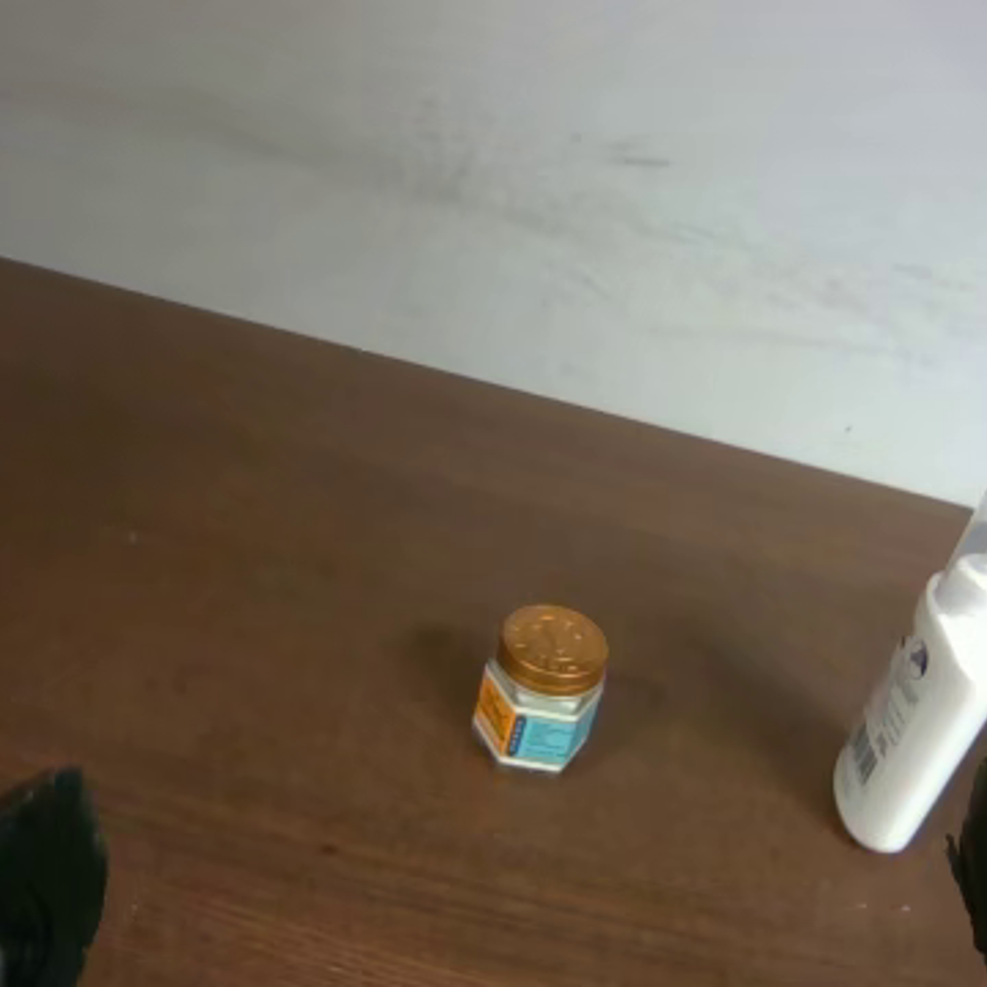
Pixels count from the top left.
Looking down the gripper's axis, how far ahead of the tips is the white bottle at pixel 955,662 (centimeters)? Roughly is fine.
Estimated 16 cm.
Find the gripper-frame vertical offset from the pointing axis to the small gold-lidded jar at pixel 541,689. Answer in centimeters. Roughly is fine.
The gripper should go 12 cm down.
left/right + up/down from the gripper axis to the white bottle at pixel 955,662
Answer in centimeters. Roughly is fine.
The gripper should go 13 cm to the right and 10 cm down.
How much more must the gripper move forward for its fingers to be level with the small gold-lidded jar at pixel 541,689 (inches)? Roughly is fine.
It's 7 in.
